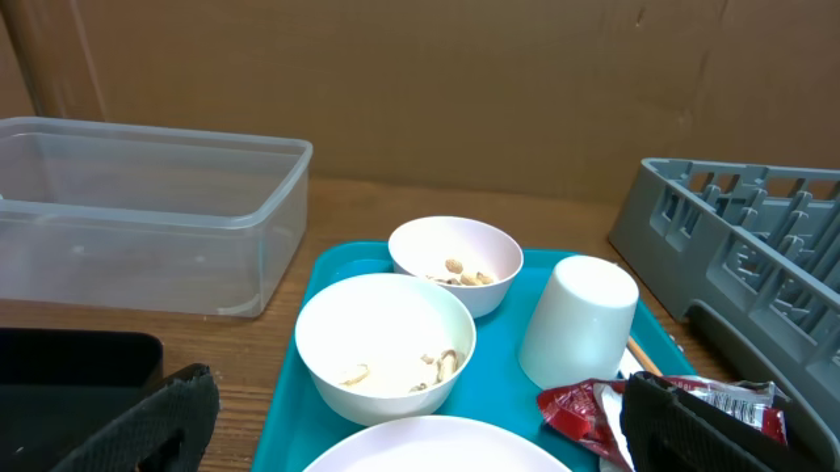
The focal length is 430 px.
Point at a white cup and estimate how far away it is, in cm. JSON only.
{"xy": [582, 320], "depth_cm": 27.9}
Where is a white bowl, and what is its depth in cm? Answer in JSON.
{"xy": [381, 314], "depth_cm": 32.6}
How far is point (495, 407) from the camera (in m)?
0.293
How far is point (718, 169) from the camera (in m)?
0.488
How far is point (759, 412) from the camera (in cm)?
23.3
